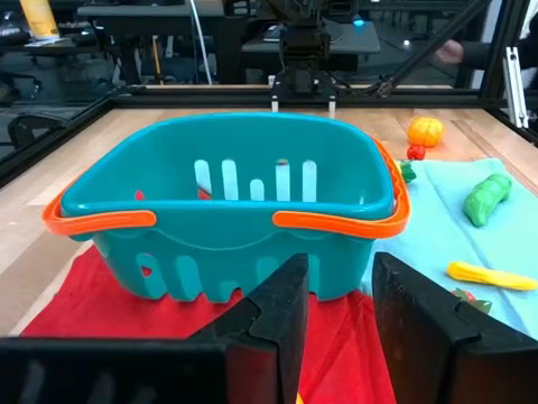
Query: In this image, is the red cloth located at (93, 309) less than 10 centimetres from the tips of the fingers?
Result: No
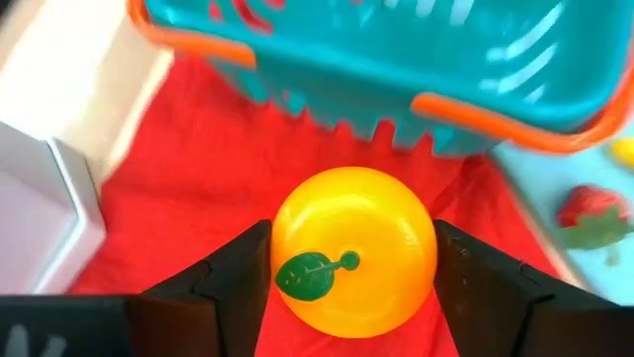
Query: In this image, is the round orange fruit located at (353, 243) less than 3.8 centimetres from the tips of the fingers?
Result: Yes
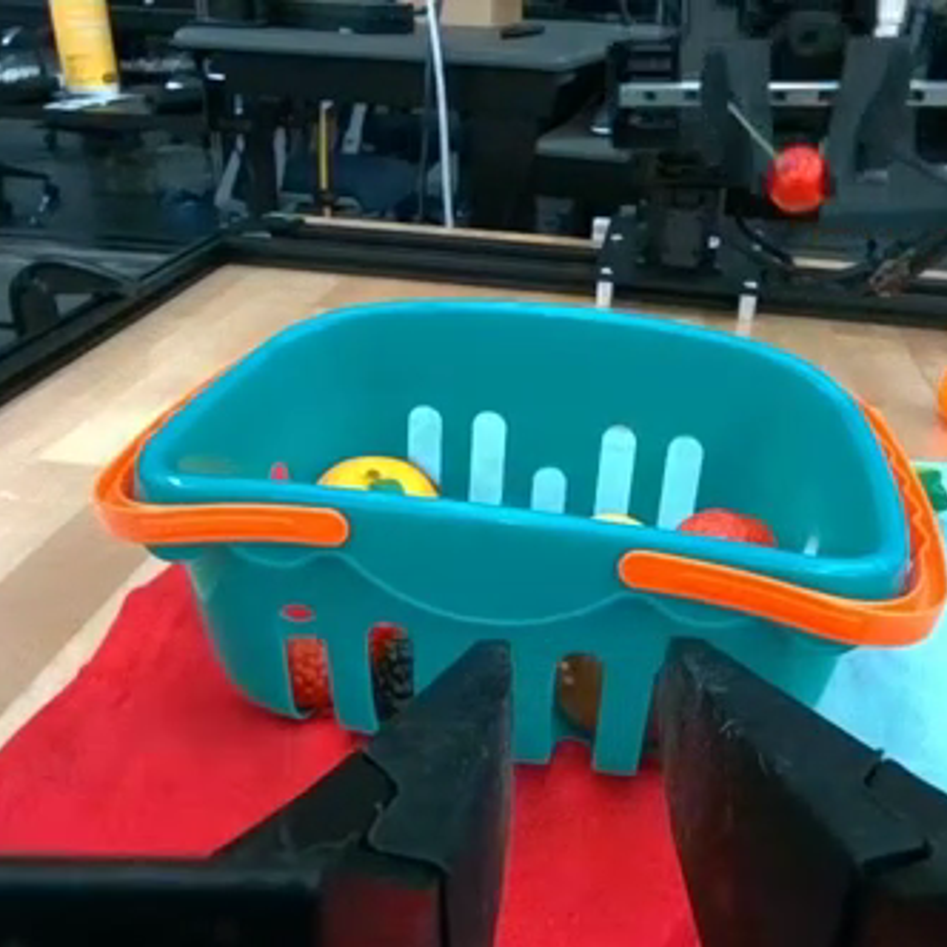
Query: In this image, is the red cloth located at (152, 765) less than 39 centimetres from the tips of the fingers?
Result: Yes
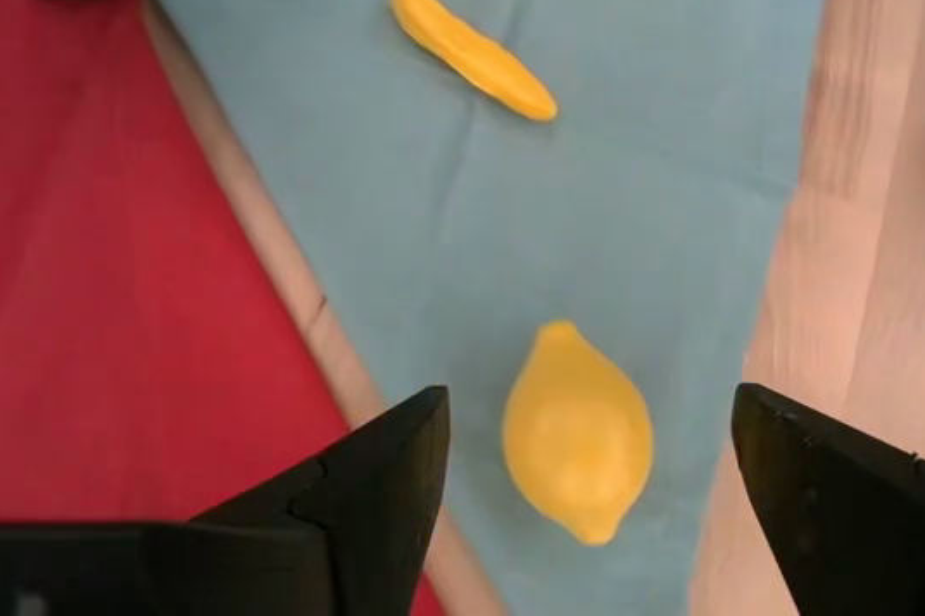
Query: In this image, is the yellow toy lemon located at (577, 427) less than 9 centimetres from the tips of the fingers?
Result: Yes
